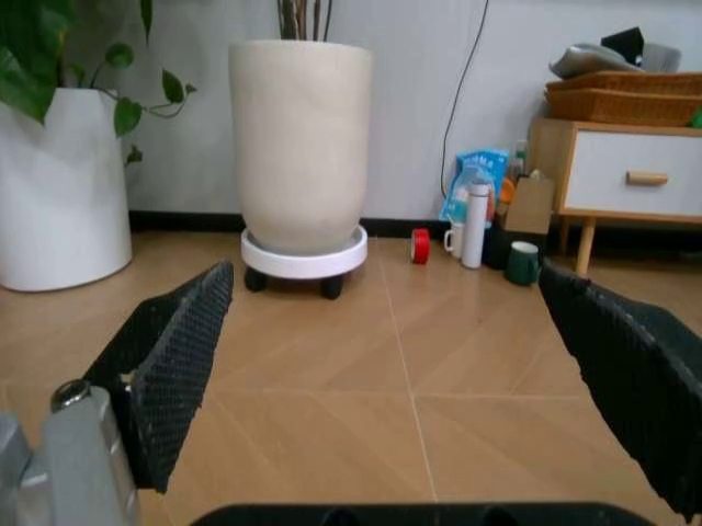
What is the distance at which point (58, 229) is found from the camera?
95.0 centimetres

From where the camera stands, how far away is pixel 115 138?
1.065m

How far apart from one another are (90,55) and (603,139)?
1790 mm

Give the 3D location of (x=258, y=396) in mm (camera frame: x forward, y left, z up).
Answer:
(677, 173, -190)

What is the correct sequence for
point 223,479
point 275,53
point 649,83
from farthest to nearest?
point 649,83, point 275,53, point 223,479

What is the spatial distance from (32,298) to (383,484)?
3.351ft

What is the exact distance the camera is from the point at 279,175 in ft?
2.896

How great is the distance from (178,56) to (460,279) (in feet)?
3.923

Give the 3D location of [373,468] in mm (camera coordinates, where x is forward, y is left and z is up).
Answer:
(555, -40, -241)

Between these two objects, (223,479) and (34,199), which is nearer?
(223,479)

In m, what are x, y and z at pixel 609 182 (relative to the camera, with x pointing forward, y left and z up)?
(1.116, -0.835, 0.198)

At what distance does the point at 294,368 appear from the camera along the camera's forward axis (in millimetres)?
752

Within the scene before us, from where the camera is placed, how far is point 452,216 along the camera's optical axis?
1.297 m

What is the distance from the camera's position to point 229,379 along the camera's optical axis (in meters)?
0.714

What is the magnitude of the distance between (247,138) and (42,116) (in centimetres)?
46.5

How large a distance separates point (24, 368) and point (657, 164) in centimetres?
173.0

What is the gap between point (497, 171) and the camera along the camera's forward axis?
4.216 ft

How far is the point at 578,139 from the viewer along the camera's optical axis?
3.583 ft

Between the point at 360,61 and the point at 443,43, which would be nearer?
the point at 360,61

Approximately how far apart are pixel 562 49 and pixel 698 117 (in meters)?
0.451

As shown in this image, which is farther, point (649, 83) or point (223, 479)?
point (649, 83)

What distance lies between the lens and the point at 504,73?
133.7 centimetres

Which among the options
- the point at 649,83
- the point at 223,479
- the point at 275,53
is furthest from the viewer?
the point at 649,83
